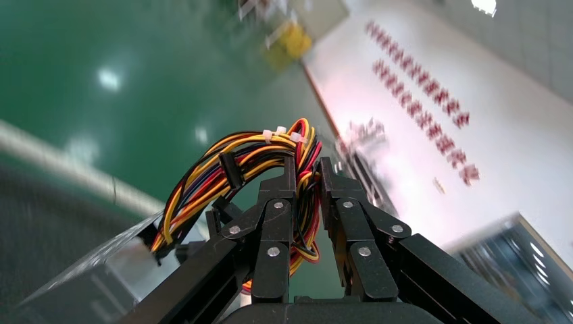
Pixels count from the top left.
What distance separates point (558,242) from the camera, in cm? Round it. The camera is 221 centimetres from point (558,242).
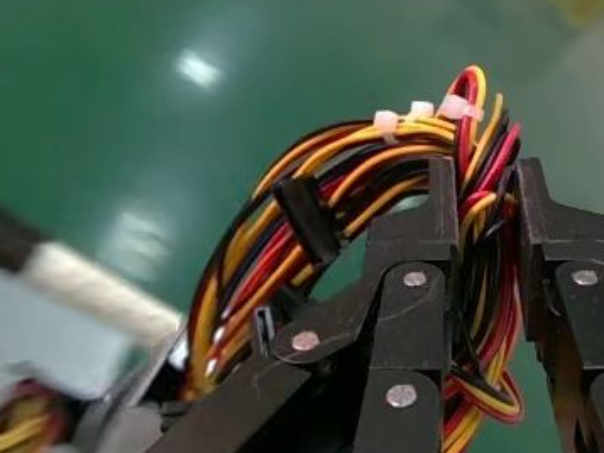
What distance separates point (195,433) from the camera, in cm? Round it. The camera is 9 centimetres from point (195,433).
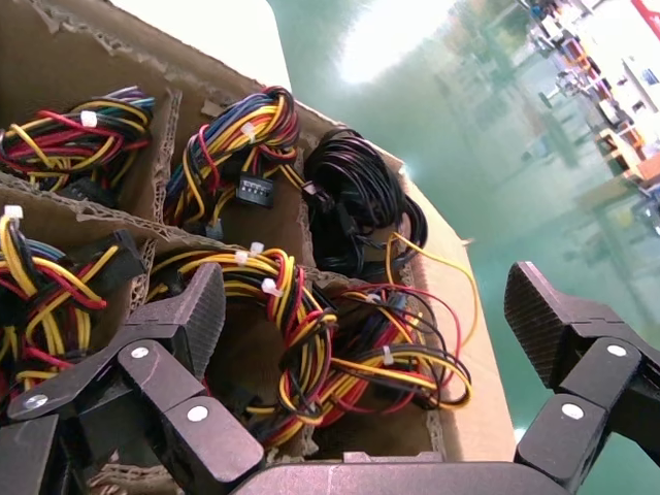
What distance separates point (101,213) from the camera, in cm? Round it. The camera is 17 centimetres from point (101,213).
